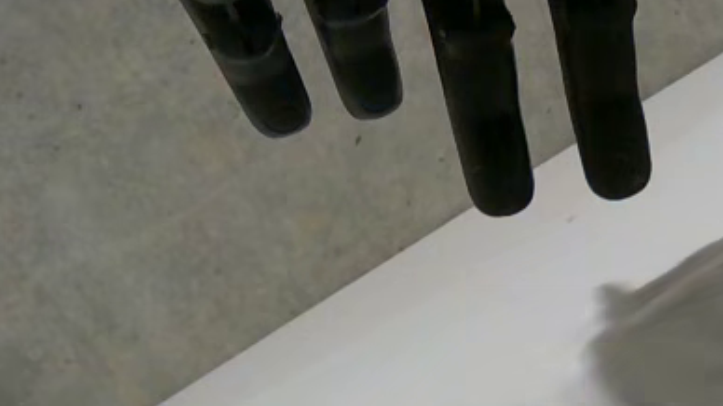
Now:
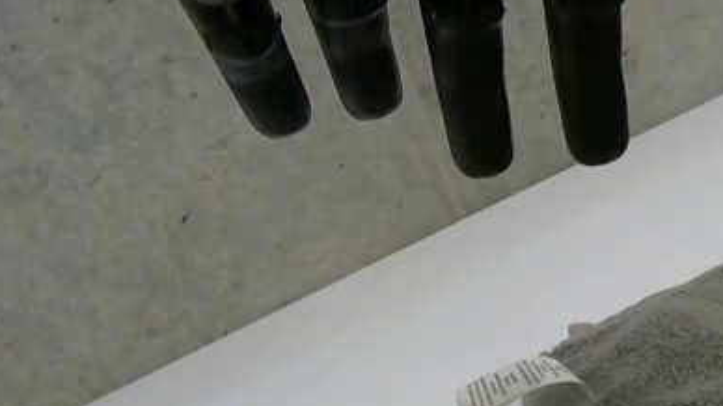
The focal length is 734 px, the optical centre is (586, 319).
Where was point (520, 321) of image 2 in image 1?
out of view
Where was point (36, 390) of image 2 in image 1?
[244, 311]
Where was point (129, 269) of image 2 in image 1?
[314, 192]
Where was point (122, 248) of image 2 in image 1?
[306, 172]
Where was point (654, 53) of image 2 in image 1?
out of view
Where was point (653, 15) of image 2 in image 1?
out of view
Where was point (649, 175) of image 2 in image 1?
out of view
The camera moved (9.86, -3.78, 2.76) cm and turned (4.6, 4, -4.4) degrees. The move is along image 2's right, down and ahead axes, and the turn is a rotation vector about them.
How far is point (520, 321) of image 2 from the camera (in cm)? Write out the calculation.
Match in image 1: out of view, so can't triangulate
Depth ≈ 40.7 cm
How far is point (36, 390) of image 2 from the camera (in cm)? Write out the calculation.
Match in image 1: (244, 311)
Lens distortion: too large to triangulate
Depth ≈ 57.0 cm
